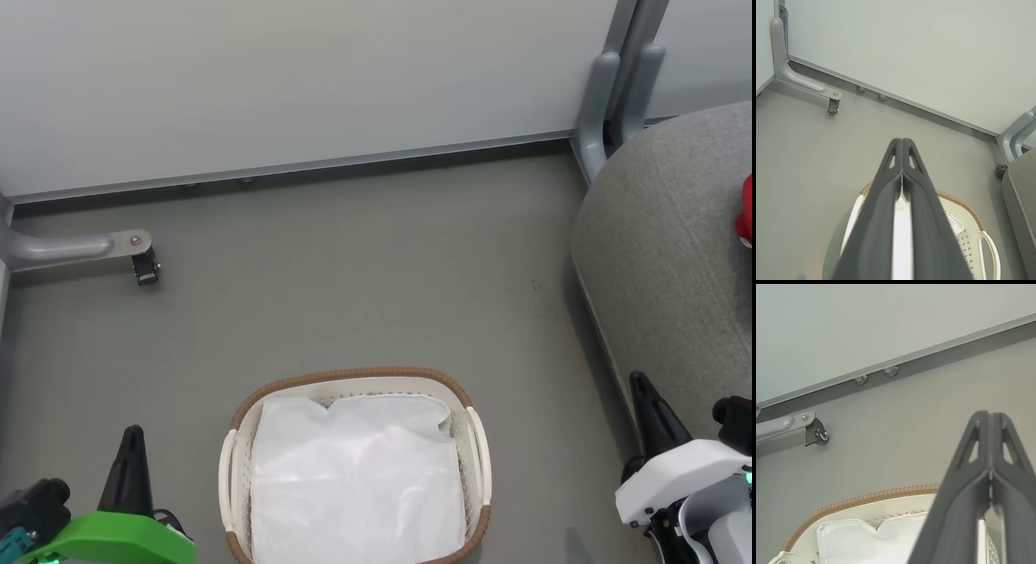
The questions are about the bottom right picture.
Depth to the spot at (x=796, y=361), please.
85.6 cm.

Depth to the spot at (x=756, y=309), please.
75.6 cm.

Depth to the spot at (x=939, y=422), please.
71.9 cm.

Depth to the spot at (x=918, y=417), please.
76.0 cm.

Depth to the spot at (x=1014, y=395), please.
65.7 cm.

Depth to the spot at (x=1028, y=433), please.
58.1 cm.

